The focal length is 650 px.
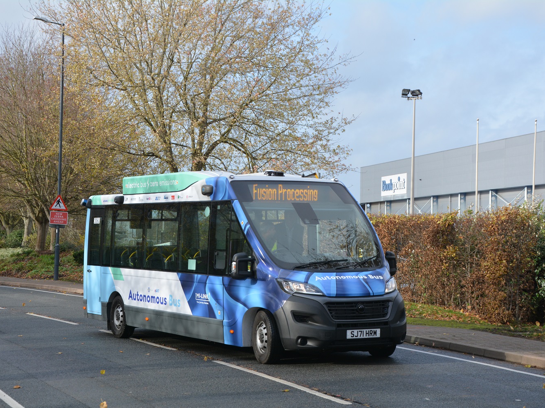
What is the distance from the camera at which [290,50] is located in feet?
78.0

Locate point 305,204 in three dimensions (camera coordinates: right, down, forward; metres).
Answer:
(0.49, 0.00, 9.63)

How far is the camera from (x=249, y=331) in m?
9.12

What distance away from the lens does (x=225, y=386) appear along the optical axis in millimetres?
7407

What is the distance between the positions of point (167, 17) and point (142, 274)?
14036mm

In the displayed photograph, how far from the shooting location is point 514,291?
14.3m

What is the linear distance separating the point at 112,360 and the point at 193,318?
1.43m

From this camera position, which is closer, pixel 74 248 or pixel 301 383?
pixel 301 383

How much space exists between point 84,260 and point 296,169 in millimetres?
11551

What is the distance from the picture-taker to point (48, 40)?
27647 mm

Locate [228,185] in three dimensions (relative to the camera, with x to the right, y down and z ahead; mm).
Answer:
(-654, -272, 9718)

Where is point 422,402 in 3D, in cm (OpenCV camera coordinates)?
(155, 205, 666)

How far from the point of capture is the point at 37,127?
31829mm

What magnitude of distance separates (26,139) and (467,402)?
29.9 metres

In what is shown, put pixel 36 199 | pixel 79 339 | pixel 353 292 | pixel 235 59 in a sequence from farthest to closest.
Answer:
pixel 36 199, pixel 235 59, pixel 79 339, pixel 353 292

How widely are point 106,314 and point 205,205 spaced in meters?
3.74

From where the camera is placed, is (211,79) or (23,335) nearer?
(23,335)

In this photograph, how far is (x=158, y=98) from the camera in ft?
75.4

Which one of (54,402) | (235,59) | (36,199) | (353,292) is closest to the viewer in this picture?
(54,402)

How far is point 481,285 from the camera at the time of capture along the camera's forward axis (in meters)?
14.8

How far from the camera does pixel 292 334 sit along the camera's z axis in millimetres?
8387

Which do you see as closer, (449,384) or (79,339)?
(449,384)

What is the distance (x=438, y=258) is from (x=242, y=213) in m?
8.28
